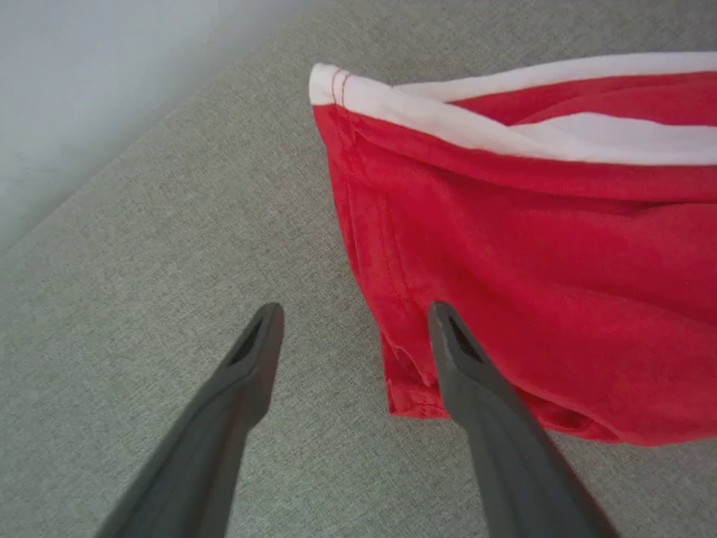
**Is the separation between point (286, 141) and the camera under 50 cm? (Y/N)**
Y.

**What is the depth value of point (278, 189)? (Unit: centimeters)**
21

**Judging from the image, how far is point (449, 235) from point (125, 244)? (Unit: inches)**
8

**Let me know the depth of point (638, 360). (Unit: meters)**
0.13

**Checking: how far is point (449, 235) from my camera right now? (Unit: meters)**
0.16

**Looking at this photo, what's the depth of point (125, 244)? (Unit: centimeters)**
22

